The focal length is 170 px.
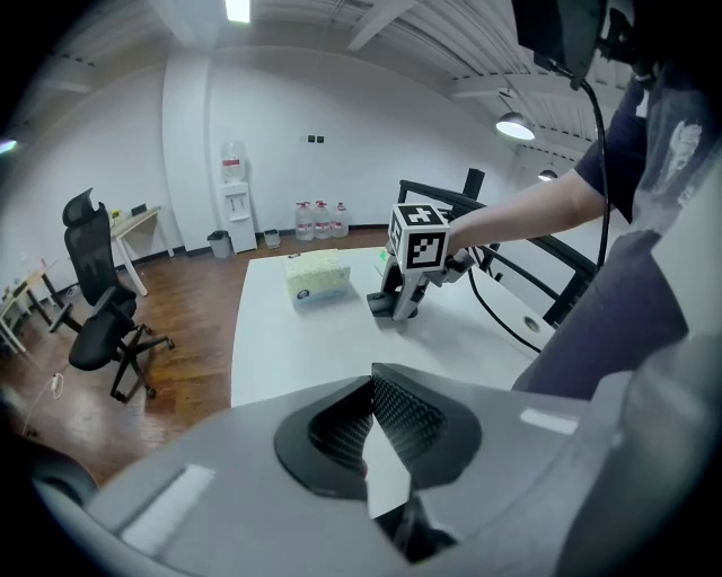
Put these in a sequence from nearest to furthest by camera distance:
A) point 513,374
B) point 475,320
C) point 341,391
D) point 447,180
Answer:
point 341,391
point 513,374
point 475,320
point 447,180

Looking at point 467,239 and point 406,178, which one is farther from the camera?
point 406,178

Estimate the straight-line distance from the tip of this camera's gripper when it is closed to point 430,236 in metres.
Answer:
0.169

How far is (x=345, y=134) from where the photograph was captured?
1905 mm

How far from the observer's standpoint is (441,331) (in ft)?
1.137

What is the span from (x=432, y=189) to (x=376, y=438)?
4.811ft

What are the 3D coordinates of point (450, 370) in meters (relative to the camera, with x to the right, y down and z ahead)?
(0.156, 0.155, 0.273)

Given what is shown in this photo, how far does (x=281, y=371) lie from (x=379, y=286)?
30.0cm

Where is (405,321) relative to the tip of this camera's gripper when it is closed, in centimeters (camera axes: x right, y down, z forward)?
(8.0, 2.5, 24.9)

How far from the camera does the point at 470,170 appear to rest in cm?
167.2

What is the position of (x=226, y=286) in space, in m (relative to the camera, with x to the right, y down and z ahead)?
(-1.415, 0.015, 1.465)

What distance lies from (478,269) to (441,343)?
46.4 centimetres

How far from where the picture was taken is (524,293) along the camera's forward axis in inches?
94.82

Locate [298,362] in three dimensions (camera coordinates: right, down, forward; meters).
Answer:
(-0.109, 0.127, 0.256)

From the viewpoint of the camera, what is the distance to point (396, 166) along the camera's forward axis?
2408 millimetres

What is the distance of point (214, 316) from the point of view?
46.39 inches

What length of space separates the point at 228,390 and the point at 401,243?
1.254 m

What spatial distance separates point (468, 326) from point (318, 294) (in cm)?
35.7

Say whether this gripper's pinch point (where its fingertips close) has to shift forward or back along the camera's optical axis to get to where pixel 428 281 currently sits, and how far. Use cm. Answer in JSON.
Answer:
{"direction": "forward", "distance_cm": 16.0}

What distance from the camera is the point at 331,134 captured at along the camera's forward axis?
1.844 meters

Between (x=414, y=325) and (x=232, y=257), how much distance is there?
240.3 cm

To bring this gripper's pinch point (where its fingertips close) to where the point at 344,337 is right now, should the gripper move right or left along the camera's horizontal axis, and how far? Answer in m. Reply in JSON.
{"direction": "left", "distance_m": 0.046}

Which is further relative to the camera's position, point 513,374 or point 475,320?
point 475,320

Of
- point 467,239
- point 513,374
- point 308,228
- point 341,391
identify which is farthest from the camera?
point 308,228

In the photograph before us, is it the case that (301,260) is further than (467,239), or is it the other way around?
(301,260)

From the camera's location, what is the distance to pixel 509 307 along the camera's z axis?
1.473 ft

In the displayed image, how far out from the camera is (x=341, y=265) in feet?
1.158
